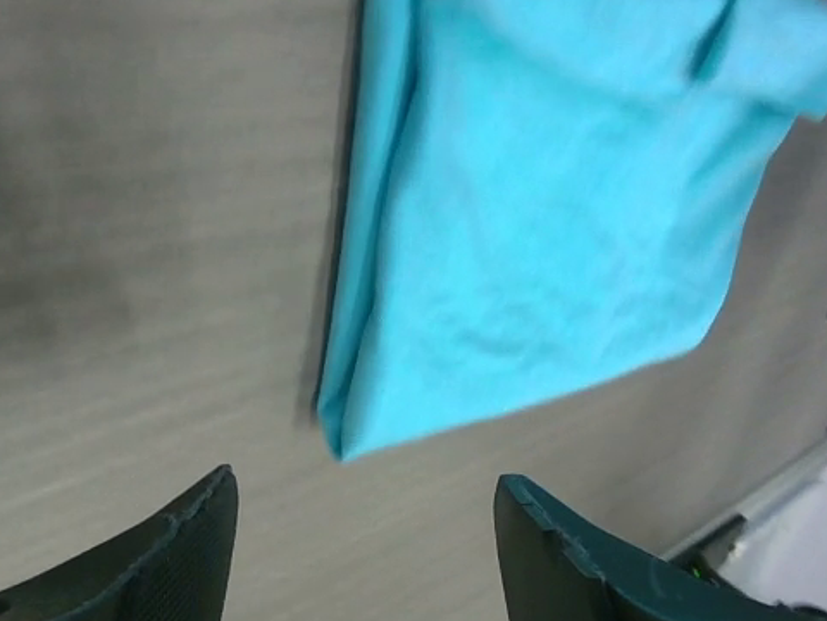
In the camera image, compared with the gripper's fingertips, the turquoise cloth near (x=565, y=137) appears higher.
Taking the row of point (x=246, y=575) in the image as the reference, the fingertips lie above it.
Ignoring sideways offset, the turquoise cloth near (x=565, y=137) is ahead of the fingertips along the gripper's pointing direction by 118 mm.
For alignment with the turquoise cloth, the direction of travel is right.
